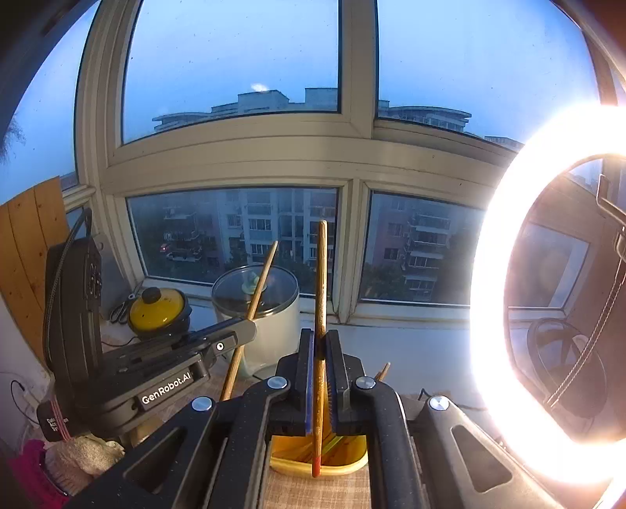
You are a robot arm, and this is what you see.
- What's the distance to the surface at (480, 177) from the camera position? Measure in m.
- 0.362 m
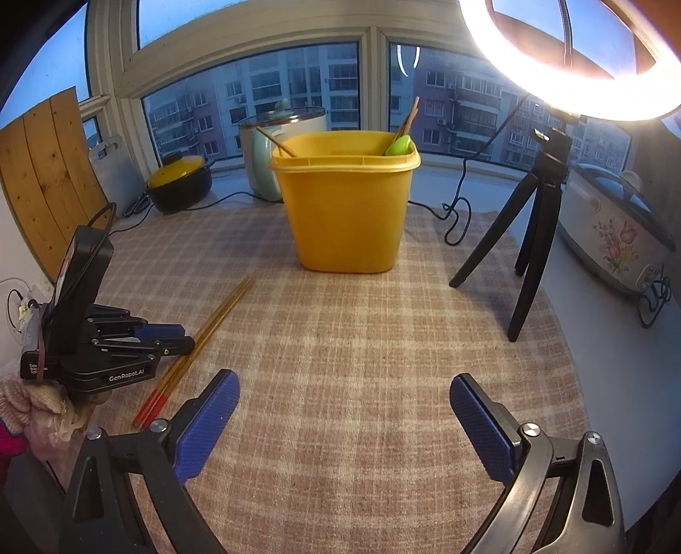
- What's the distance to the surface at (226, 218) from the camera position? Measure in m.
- 0.415 m
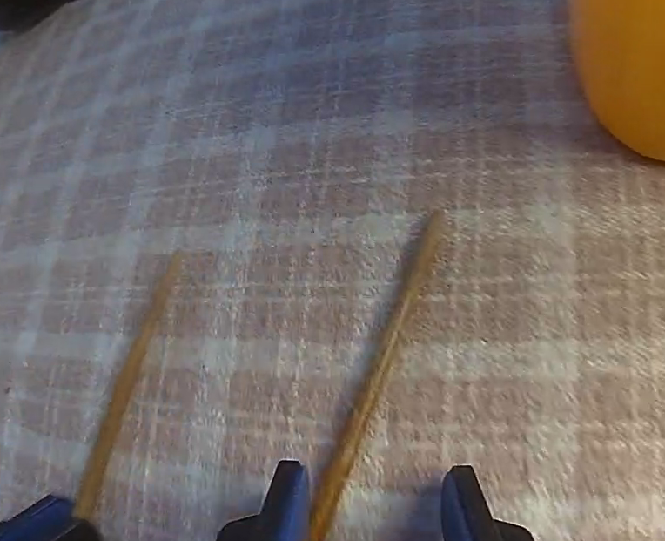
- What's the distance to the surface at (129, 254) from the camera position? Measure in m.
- 0.188 m
